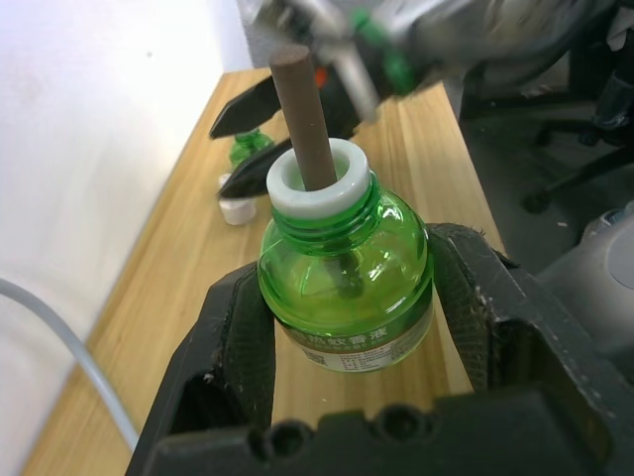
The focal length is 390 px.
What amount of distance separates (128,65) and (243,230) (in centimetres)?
16.7

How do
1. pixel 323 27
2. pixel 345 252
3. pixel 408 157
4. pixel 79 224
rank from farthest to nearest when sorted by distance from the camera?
1. pixel 408 157
2. pixel 79 224
3. pixel 323 27
4. pixel 345 252

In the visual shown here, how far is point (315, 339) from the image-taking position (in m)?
0.088

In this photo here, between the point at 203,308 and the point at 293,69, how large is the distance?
0.162 ft

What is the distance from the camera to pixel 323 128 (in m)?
0.075

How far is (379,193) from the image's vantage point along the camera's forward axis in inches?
3.41

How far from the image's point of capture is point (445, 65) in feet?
0.780

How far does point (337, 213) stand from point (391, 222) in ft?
0.056

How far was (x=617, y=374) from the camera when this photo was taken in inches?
2.37

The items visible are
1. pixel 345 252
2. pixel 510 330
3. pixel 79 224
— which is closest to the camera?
pixel 510 330

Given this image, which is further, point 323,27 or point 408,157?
point 408,157

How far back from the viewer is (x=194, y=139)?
43.9cm

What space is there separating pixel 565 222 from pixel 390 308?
1098 mm

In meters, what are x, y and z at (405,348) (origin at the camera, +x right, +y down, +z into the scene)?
(0.022, 0.027, 0.096)

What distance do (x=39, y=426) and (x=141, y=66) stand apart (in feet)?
0.935

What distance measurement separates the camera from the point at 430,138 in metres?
0.382

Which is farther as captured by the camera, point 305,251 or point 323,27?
point 323,27

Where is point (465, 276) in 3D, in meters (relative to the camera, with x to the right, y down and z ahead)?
(0.028, 0.007, 0.074)

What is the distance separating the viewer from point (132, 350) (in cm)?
24.8

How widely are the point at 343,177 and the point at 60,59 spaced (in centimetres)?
26.3

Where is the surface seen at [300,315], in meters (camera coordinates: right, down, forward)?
(-0.004, 0.017, 0.087)

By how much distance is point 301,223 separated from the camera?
3.11 inches
